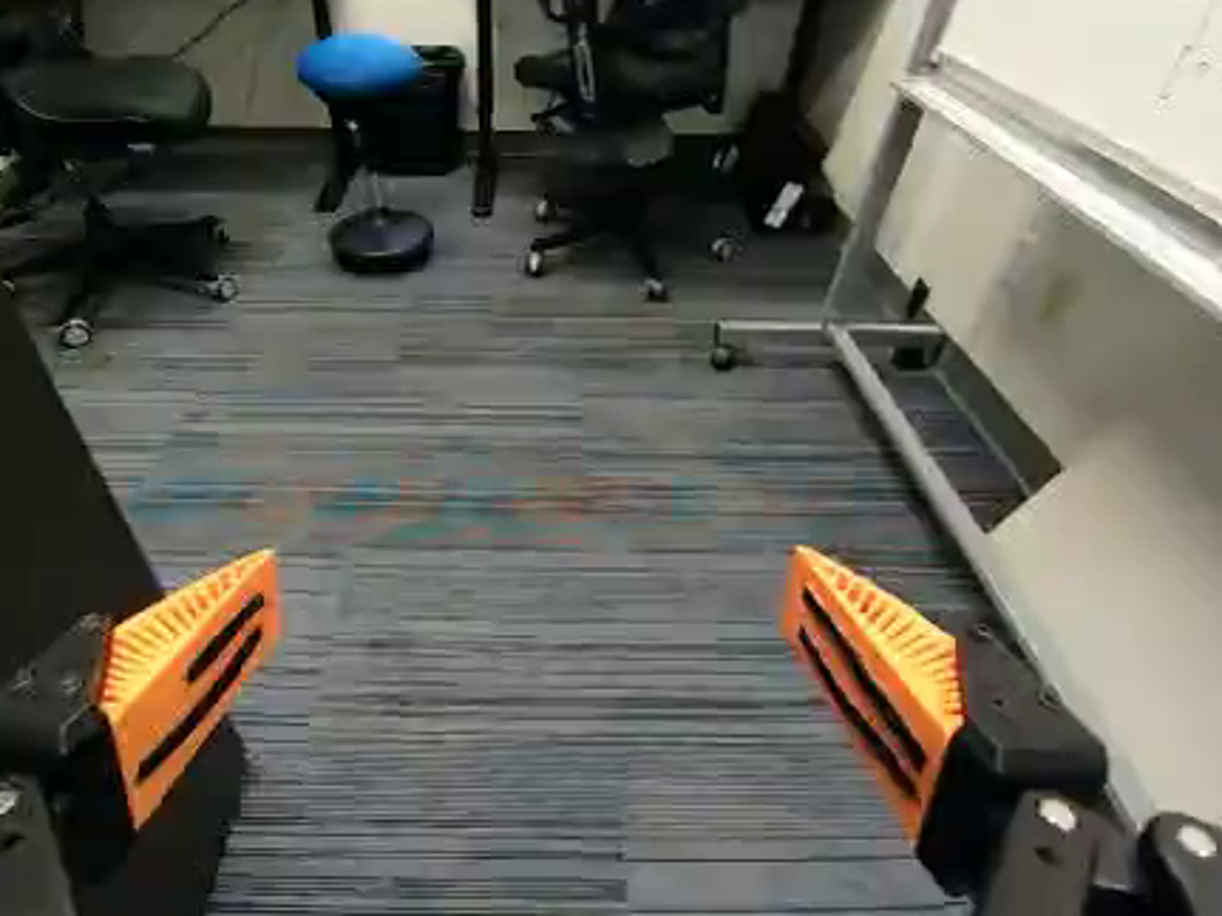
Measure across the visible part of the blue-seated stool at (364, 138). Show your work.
Real size: about 63.0 cm
Edges: (359, 34), (372, 274)
Size in the image = sqrt((372 - 359)^2 + (274 - 34)^2) = 240 px
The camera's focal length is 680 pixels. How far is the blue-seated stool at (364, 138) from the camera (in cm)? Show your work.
Depth = focal length * real size / size in the image = 680 * 63.0 / 240 = 178.5 cm
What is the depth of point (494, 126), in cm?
277.4
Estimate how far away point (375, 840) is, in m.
0.904
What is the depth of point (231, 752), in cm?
91.8
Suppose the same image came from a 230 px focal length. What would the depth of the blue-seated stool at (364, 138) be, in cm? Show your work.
Depth = focal length * real size / size in the image = 230 * 63.0 / 240 = 60.4 cm
